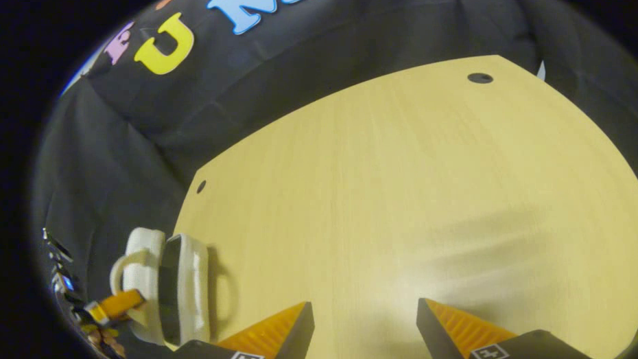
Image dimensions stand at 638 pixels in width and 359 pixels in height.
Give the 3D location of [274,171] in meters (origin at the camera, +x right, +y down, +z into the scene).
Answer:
(-0.095, -0.021, 0.457)

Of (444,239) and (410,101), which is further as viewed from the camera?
(410,101)

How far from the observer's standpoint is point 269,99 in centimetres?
72.5

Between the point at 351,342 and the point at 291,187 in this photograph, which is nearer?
the point at 351,342

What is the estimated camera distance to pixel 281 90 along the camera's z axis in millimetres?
692

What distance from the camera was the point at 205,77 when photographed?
67.0 cm

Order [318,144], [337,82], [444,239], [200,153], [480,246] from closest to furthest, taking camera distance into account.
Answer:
[480,246] → [444,239] → [318,144] → [337,82] → [200,153]

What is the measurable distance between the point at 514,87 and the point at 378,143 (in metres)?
0.300

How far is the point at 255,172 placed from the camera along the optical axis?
1.640 feet

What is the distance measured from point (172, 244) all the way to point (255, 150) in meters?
0.336

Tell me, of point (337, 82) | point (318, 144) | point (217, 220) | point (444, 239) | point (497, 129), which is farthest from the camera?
point (337, 82)

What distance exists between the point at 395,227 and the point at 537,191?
0.598 ft

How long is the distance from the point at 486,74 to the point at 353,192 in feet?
1.295

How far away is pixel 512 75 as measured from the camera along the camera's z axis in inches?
10.48

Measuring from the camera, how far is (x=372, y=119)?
38.6 cm

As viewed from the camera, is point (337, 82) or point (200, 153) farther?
point (200, 153)

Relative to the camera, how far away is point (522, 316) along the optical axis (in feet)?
0.307

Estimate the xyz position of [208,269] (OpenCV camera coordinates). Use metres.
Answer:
(-0.253, 0.207, 0.403)

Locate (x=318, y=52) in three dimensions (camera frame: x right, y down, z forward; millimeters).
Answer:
(-23, -445, 574)

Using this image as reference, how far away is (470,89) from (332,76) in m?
0.436

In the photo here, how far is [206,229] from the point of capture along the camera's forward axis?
500 millimetres

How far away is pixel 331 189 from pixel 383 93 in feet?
0.886

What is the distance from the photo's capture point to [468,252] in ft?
0.559
